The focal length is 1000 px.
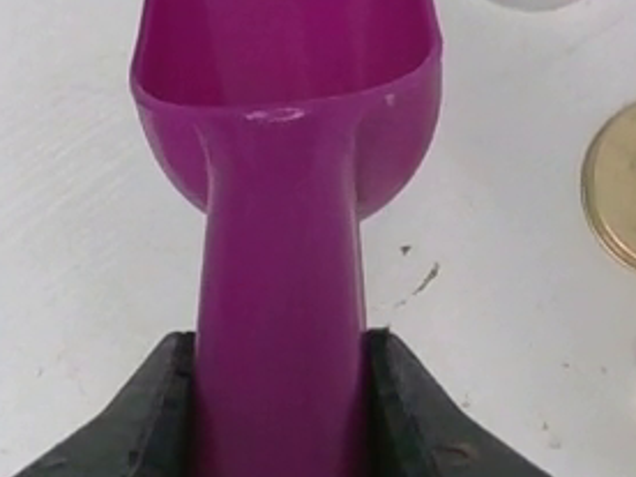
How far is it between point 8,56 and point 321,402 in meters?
0.378

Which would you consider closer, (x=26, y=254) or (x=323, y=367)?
(x=323, y=367)

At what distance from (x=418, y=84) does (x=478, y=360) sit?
10.98 inches

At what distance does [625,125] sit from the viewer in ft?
1.462

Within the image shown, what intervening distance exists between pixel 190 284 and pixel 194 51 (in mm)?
247

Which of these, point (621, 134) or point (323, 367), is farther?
point (621, 134)

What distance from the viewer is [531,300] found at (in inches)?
17.38

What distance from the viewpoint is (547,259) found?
0.445 meters

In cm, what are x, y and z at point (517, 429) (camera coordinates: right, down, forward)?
(8.6, 8.3, 43.2)

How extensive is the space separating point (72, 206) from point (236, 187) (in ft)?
1.037

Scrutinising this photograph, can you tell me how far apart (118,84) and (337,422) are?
1.176ft

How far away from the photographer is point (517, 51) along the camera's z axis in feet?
1.516

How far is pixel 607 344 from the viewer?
43.9cm

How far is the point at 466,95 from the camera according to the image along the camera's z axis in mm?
458

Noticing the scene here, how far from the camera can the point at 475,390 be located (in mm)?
434

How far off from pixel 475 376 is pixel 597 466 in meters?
0.064

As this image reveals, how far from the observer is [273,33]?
206 millimetres

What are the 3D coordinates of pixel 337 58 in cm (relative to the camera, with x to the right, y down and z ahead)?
(0.4, -3.6, 20.2)

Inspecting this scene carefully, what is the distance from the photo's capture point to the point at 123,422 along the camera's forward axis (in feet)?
0.352

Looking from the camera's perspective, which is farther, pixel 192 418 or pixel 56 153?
pixel 56 153

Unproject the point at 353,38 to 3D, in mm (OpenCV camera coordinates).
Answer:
(7, -41, 203)
